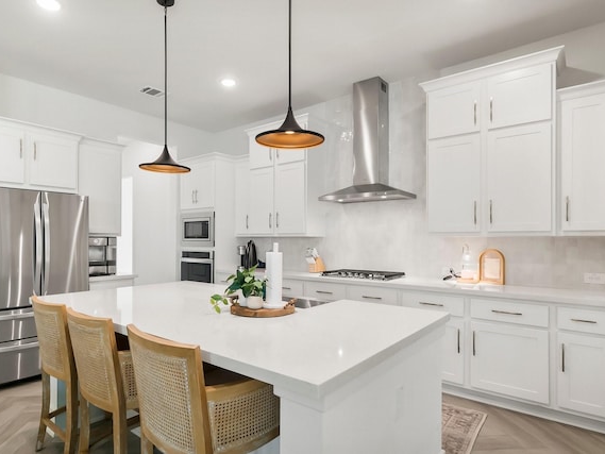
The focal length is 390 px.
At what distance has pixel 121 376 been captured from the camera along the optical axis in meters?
1.70

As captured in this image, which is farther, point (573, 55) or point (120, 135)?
point (120, 135)

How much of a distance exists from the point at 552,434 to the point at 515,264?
51.5 inches

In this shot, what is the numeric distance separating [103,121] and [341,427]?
15.2 ft

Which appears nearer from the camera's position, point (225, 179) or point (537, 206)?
point (537, 206)

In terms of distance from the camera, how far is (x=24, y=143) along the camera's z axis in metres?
3.53

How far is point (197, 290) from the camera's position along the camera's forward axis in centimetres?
281

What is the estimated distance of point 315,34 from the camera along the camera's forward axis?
3137mm

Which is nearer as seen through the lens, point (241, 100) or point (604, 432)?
point (604, 432)

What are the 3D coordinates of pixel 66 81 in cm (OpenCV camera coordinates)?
(-246, -152, 397)

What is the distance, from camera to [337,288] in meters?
3.80

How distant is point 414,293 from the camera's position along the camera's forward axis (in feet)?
10.9

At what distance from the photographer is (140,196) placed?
6191 millimetres

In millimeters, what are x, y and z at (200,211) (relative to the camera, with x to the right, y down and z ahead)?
(-1352, -211, 5091)

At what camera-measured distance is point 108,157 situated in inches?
169

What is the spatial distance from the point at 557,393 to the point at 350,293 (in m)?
1.71

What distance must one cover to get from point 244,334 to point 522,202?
2435mm

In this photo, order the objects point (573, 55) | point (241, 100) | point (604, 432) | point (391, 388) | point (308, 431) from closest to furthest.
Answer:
point (308, 431) < point (391, 388) < point (604, 432) < point (573, 55) < point (241, 100)

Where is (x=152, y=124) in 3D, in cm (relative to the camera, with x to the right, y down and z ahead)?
(-202, -137, 516)

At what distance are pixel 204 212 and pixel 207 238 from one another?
0.37 m

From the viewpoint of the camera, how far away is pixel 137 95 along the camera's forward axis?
4385 millimetres

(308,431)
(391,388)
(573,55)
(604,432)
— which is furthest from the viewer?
(573,55)

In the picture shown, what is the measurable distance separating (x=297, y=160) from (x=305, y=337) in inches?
119
